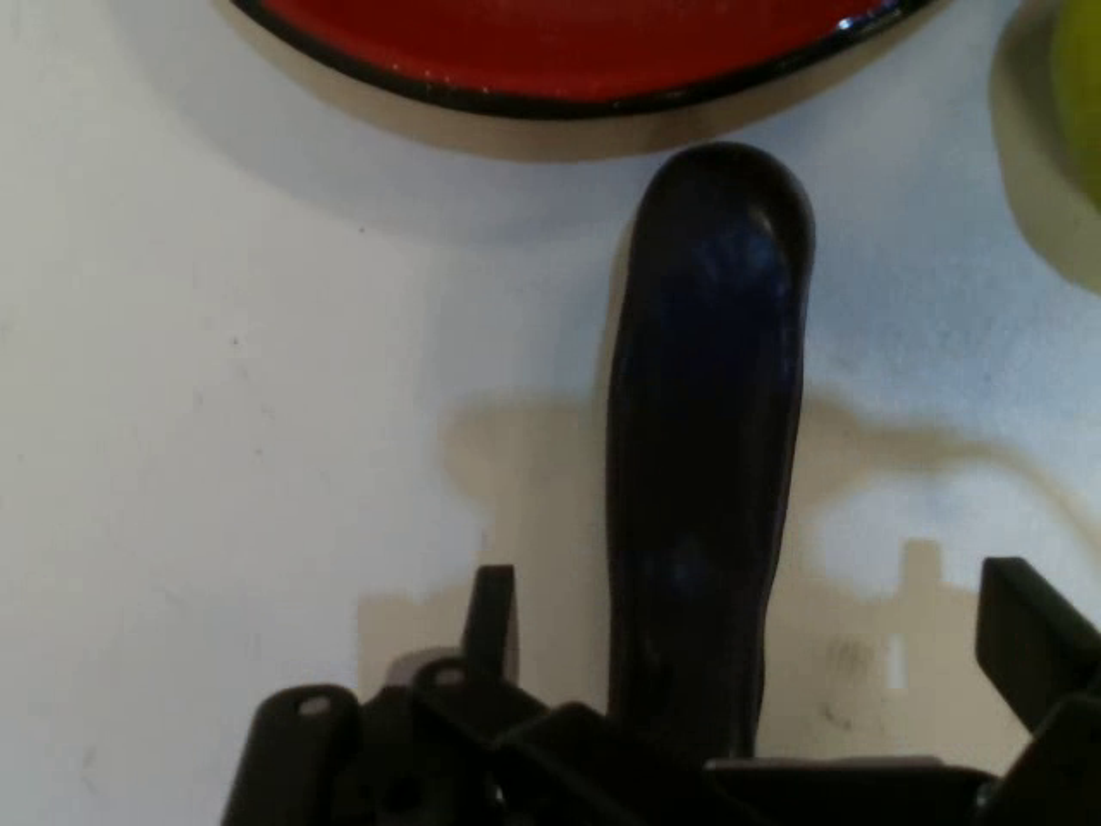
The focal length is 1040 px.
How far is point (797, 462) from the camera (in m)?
0.233
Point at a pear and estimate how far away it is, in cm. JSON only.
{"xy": [1070, 102], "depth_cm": 19.8}
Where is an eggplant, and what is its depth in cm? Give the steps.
Pixel: (706, 465)
Edges: (606, 441), (793, 457)
Apparent size = sqrt((793 - 606)**2 + (457 - 441)**2) = 188 px
Real size ~ 3.9 cm
Distance from the camera = focal length * real size / apparent size = 1040 * 3.9 / 188 = 21.6 cm
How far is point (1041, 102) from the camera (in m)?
0.223
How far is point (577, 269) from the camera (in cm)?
24.6
